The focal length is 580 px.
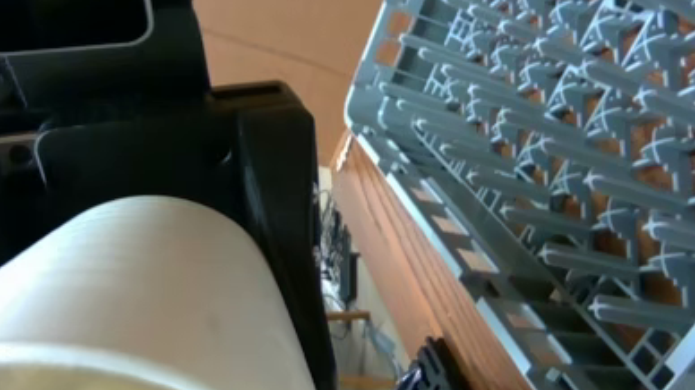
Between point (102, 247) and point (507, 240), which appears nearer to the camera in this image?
point (102, 247)

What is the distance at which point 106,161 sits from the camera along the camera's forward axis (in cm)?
15.2

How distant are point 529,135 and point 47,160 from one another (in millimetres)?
441

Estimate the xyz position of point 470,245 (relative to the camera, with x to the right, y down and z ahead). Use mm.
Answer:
(97, 41, 462)

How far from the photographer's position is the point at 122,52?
0.15m

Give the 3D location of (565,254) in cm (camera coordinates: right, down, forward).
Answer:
(13.6, 3.8, 36.4)

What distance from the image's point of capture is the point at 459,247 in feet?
1.48

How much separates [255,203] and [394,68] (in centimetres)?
54.9

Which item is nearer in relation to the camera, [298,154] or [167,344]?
[167,344]

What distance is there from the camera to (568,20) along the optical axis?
19.07 inches

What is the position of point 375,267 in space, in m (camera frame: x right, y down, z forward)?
(0.036, 0.095, 0.751)

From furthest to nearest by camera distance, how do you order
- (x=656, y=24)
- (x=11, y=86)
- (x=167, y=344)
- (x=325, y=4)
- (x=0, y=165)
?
(x=325, y=4)
(x=656, y=24)
(x=11, y=86)
(x=0, y=165)
(x=167, y=344)

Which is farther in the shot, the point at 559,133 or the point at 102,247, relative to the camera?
the point at 559,133

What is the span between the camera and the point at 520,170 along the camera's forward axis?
51.0cm

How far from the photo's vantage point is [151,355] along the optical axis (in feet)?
0.20

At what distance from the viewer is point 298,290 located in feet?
0.40

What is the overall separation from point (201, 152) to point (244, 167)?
0.02 metres

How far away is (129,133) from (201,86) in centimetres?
2.5

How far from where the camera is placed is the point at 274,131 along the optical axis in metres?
0.15

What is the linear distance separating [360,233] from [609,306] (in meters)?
0.51

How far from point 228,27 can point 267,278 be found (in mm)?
713

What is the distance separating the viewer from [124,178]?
0.506 feet

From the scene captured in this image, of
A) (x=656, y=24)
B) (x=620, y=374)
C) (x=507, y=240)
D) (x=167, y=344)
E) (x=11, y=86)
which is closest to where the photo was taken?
(x=167, y=344)
